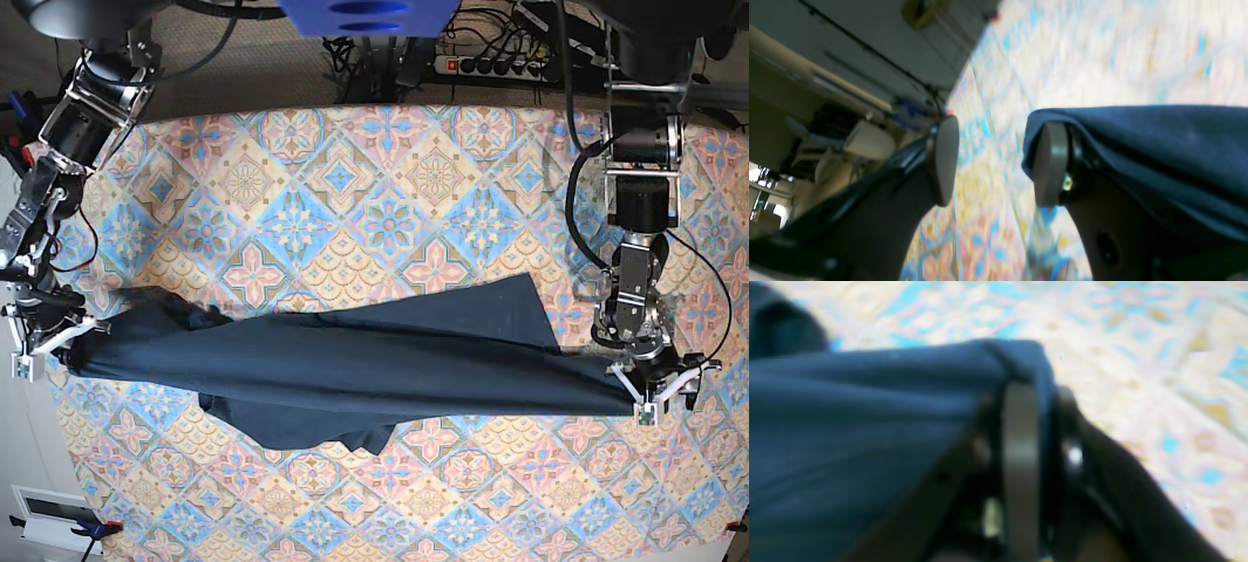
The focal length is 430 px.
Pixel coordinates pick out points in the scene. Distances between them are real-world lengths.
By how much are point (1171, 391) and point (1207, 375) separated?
0.089 ft

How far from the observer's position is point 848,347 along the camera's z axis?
0.967 ft

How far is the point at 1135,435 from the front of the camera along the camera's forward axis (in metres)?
0.258

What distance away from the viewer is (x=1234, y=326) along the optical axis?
0.914ft

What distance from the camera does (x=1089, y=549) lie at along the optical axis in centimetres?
8.7

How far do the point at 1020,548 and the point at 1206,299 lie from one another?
0.260 m

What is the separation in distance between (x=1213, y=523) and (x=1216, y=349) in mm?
115

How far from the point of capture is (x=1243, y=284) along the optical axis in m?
0.290

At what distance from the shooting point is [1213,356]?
27.2cm

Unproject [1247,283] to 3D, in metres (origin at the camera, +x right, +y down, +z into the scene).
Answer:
(0.175, -0.097, 0.289)

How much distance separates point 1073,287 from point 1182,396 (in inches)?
4.19

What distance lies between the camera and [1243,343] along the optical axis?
27.3 cm

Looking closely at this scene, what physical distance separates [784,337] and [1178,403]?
0.789 ft

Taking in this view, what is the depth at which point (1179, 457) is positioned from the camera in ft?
0.820

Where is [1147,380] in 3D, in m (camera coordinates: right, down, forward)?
(0.096, -0.026, 0.269)

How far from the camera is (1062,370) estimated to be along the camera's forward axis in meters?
0.277

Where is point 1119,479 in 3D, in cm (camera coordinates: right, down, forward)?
(2.4, 1.1, 8.1)

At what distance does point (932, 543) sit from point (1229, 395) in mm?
251
